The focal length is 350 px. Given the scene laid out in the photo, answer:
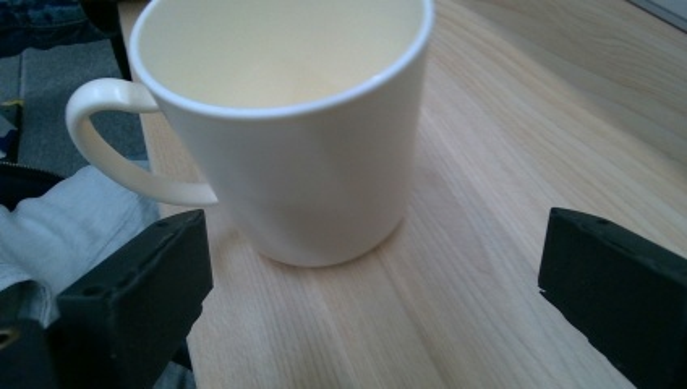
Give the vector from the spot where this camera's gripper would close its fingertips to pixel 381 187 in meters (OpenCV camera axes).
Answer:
(0.004, -0.009, 0.007)

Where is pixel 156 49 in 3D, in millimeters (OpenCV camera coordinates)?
(-59, -46, 110)

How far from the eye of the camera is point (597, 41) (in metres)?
0.215

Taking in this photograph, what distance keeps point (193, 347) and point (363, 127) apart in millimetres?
109

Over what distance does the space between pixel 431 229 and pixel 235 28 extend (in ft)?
0.376

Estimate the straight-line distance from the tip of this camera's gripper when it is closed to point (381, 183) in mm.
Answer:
12

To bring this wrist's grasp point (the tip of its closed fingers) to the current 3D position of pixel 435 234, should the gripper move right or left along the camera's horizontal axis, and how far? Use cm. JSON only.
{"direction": "right", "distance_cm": 3.2}

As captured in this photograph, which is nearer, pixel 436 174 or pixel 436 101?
pixel 436 174

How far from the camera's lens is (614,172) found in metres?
0.166

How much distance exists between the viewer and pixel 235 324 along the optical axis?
0.140 meters

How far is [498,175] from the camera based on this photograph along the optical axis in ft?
0.554

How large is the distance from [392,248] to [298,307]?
46 millimetres

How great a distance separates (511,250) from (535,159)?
0.053m

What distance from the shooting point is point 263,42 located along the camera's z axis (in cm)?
14.1

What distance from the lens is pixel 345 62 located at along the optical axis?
14.5 centimetres

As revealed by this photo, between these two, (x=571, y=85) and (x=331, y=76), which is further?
(x=571, y=85)

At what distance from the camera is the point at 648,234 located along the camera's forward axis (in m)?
0.149

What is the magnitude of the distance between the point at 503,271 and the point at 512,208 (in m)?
0.032

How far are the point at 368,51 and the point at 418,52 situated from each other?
0.165 ft

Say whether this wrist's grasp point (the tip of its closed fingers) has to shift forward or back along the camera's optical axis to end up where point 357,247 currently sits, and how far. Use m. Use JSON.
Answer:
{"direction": "forward", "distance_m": 0.029}

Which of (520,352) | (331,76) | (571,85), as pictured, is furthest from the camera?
(571,85)

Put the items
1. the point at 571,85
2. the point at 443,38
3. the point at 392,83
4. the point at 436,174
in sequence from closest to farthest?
1. the point at 392,83
2. the point at 436,174
3. the point at 571,85
4. the point at 443,38

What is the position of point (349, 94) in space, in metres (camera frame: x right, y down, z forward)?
(0.001, -0.023, 0.083)

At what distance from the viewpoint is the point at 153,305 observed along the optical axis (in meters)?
0.063

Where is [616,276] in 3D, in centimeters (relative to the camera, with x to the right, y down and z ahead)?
(5.2, 1.6, 6.6)

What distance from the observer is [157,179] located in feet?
0.449

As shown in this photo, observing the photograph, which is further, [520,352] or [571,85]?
[571,85]
